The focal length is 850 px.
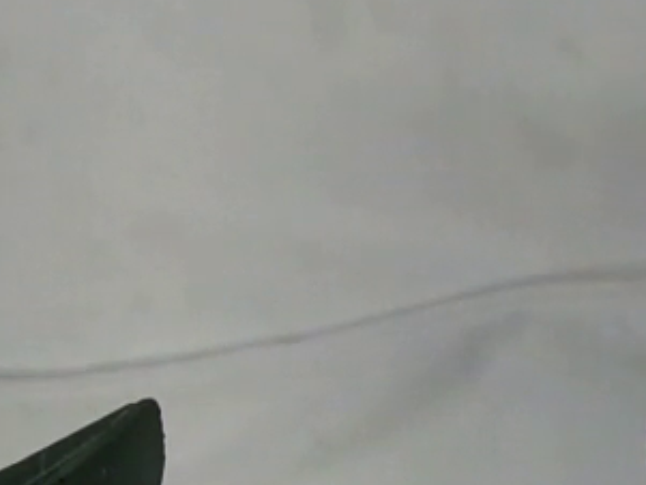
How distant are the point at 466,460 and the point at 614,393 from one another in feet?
0.185

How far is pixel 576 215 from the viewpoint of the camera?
24.9 centimetres

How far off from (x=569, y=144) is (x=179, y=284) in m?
0.149

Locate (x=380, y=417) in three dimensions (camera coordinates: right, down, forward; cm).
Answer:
(2.0, 6.1, 29.0)

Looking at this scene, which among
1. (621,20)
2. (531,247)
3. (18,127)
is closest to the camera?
(621,20)

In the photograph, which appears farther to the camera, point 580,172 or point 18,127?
point 18,127

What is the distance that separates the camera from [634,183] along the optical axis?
0.240 m

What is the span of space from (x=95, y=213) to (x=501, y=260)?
153 millimetres

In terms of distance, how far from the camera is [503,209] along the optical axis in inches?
10.17

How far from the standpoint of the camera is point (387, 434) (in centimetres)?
29.0

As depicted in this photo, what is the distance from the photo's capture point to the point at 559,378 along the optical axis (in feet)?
0.855

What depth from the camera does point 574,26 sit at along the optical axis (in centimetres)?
24.0

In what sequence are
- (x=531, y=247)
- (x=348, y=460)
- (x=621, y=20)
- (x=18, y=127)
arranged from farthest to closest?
(x=18, y=127) > (x=348, y=460) > (x=531, y=247) > (x=621, y=20)

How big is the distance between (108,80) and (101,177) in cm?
3.4

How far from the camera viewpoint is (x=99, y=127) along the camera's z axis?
12.40 inches

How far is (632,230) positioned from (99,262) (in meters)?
0.194

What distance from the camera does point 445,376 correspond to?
0.909 feet

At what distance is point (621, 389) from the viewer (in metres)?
0.252

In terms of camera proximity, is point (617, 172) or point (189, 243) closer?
point (617, 172)

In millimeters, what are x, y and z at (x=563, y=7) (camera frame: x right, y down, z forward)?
(68, -66, 240)

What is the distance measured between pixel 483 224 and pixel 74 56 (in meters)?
0.157

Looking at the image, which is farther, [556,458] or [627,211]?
[556,458]

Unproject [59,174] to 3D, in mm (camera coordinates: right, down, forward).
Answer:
(-96, -24, 327)
